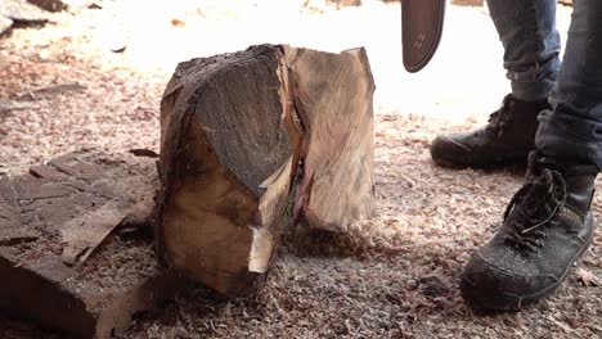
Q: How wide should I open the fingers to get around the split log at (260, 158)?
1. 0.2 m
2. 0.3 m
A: 2
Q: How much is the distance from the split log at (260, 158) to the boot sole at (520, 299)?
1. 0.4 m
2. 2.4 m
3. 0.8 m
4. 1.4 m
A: 1
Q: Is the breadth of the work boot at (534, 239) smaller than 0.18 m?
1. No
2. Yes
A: 2
